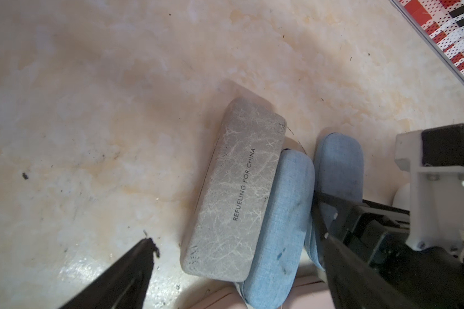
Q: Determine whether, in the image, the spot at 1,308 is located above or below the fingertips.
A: below
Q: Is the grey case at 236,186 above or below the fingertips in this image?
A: above
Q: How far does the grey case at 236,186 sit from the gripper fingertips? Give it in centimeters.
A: 8 centimeters
